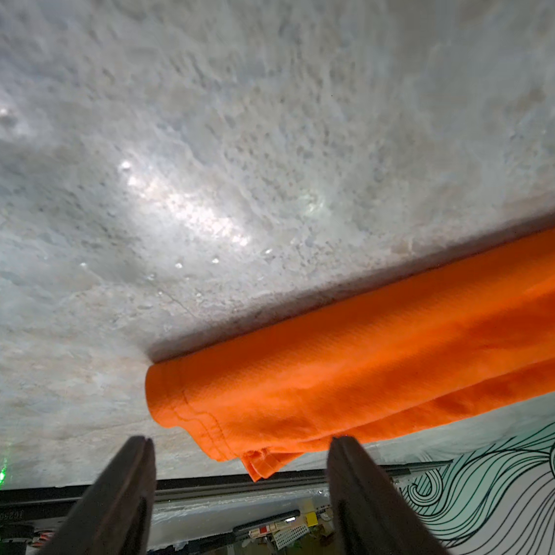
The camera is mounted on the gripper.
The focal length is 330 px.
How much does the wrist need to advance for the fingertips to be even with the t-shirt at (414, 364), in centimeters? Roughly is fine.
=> Approx. 6 centimetres
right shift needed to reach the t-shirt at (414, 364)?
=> Yes
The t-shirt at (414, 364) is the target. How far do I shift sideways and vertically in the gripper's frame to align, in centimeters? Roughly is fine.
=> Right: 8 centimetres, then down: 2 centimetres
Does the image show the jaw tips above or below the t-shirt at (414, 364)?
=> Below
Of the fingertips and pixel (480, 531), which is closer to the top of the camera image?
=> The fingertips
